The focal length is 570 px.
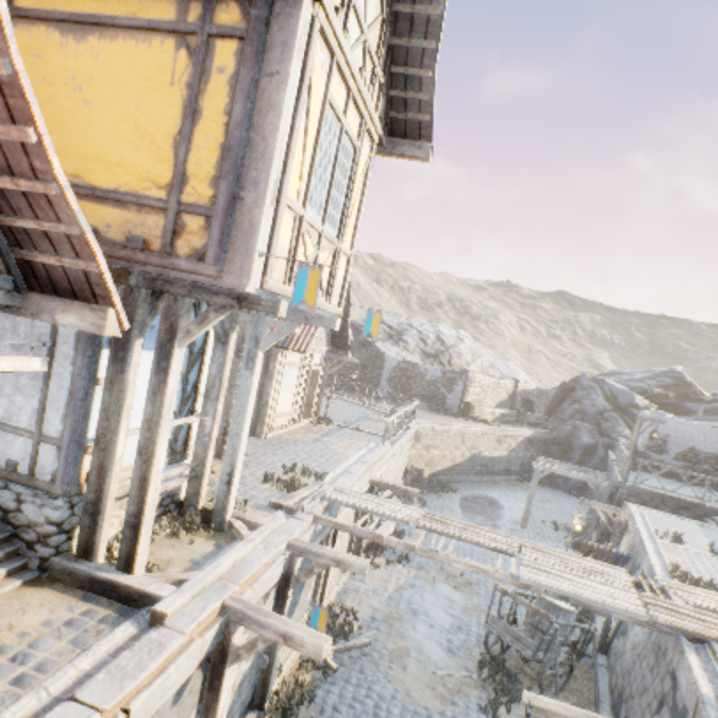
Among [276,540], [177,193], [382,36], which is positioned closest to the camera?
[177,193]

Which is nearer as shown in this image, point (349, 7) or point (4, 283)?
point (4, 283)

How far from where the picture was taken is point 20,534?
685cm

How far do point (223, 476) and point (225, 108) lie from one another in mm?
5871

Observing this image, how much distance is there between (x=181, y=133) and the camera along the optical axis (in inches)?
238

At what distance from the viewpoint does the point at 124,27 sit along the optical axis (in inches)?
242

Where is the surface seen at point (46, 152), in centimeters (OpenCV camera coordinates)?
(-227, -148, 413)

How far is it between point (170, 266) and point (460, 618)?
1341 cm

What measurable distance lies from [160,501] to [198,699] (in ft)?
10.8

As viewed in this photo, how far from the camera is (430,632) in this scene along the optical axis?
14.3m

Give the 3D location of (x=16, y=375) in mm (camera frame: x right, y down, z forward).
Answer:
(-4377, 229, 7120)

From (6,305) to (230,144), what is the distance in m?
2.65

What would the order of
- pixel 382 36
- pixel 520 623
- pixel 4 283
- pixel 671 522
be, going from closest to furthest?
pixel 4 283 < pixel 382 36 < pixel 520 623 < pixel 671 522

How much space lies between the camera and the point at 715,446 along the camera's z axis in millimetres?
29077

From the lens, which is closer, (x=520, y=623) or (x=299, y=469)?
(x=299, y=469)

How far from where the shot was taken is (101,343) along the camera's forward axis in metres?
7.01

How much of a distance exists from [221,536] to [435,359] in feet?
122

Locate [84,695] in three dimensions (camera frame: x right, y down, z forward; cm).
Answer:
(-242, 297, 477)

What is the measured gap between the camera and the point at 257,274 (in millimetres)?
6050

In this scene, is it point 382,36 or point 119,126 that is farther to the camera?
point 382,36

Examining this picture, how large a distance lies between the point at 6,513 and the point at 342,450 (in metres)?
12.4

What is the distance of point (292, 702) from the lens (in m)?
10.1

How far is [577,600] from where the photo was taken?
9.52 m
